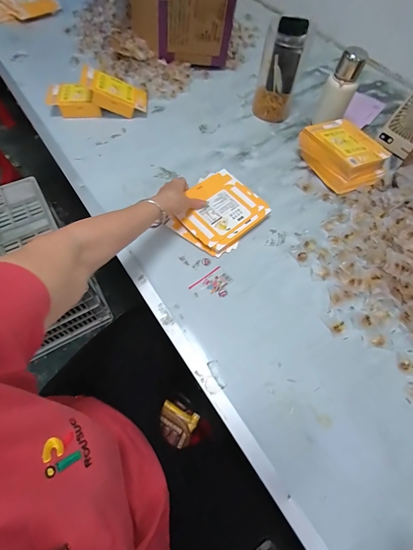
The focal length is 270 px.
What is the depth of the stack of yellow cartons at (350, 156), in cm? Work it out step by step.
Opposite edges: (304, 127), (375, 181)
True size: about 22.5 cm
Size in the image = sqrt((375 - 304)^2 + (181 - 127)^2) = 89 px
Depth = focal length * true size / size in the image = 270 * 22.5 / 89 = 68.3 cm
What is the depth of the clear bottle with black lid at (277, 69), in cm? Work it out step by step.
Opposite edges: (292, 16), (265, 121)
True size: about 29.3 cm
Size in the image = sqrt((292 - 265)^2 + (121 - 16)^2) = 108 px
Depth = focal length * true size / size in the image = 270 * 29.3 / 108 = 73.2 cm
